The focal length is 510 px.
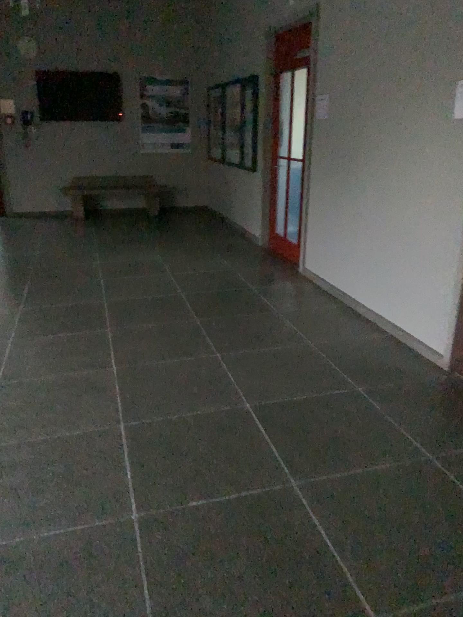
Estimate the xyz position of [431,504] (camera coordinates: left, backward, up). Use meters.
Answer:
(-0.82, -2.10, -0.83)

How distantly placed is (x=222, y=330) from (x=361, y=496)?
6.26 feet

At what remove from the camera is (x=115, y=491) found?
218cm

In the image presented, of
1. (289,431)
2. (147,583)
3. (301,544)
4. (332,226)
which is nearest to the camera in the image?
(147,583)

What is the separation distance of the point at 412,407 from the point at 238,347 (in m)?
1.24

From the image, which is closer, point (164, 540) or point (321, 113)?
point (164, 540)

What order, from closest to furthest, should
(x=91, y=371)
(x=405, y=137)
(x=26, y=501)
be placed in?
(x=26, y=501) < (x=91, y=371) < (x=405, y=137)

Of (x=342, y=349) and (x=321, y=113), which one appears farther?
(x=321, y=113)

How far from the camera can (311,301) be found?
174 inches

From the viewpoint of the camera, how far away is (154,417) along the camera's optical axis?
2725mm

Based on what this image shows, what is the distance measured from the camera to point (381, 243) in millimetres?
3889

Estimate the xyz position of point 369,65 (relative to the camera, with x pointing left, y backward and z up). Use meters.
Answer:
(-1.04, -3.85, 1.78)

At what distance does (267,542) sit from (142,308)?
8.71 ft

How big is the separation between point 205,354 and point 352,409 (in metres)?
1.10

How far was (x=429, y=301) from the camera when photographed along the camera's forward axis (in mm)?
3387

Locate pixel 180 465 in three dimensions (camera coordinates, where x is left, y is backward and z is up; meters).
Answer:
(0.23, -2.34, -0.75)

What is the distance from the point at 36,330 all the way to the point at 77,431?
58.8 inches

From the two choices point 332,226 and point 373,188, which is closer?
point 373,188

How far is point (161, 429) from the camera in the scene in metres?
2.62

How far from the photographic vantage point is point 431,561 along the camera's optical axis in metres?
1.83

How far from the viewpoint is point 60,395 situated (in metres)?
2.94

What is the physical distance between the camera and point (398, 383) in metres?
3.05

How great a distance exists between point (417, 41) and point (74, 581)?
3491mm
